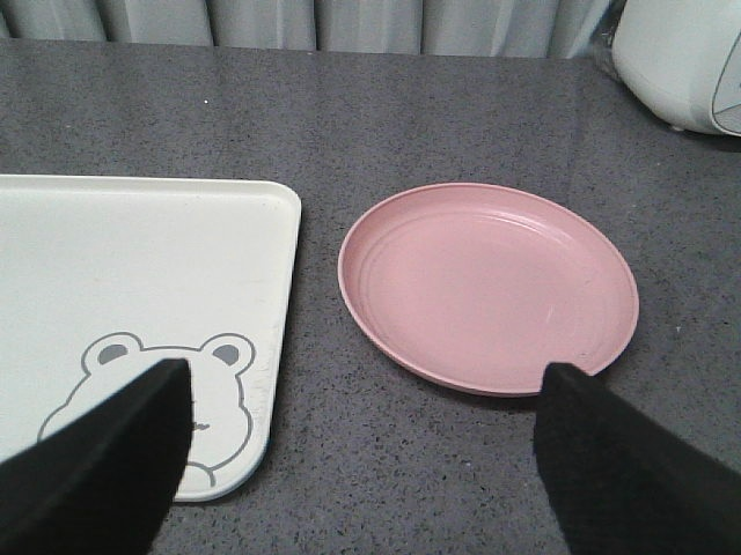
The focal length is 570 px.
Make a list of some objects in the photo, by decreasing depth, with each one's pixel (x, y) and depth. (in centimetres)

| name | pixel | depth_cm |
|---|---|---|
| white appliance | [681, 58] | 53.3 |
| pink plate | [472, 288] | 40.9 |
| white tray | [103, 280] | 40.7 |

